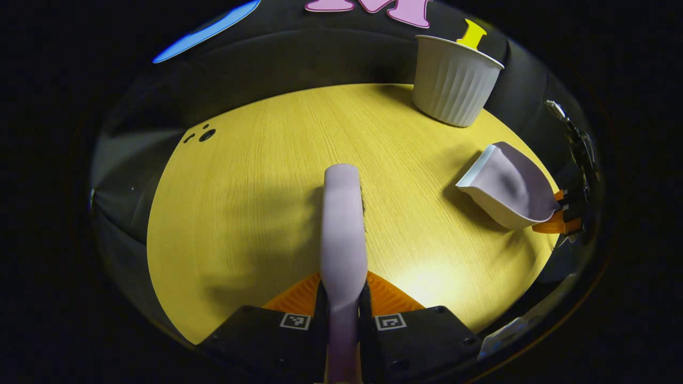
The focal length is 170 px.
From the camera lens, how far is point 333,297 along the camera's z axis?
0.096 m

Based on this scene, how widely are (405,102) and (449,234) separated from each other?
365mm

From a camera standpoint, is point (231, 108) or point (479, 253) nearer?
point (479, 253)

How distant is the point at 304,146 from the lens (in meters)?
0.263

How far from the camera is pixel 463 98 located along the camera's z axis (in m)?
0.225

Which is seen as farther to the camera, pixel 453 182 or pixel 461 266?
pixel 453 182

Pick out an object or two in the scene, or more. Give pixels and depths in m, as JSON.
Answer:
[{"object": "broom", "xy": [342, 223], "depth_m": 0.124}, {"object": "yellow wood-grain table", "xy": [256, 176], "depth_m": 0.235}]

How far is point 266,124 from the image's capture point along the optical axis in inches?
11.99

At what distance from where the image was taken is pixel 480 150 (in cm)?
26.6

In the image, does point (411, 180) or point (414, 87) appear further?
point (414, 87)

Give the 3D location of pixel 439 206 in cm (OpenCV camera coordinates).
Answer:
(13.4, 1.5, 20.5)

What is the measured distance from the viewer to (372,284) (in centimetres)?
11.0

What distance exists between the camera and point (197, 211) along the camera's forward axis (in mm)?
204

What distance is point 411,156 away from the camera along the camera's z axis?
0.820 feet

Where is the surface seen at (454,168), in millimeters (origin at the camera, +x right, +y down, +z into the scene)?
(192, -52, 238)

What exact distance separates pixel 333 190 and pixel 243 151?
228mm

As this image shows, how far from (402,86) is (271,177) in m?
0.507

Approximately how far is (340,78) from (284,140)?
0.299 metres
